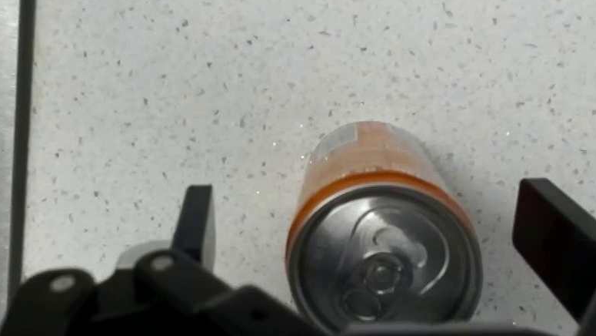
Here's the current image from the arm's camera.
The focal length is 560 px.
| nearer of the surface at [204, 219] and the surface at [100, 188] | The surface at [204, 219]. |
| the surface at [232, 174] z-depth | 0.268 m. |
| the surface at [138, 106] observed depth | 0.264 m. |
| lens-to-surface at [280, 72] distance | 0.256 m. |
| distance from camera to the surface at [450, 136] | 0.256 m. |
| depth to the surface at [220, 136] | 0.264 m. |
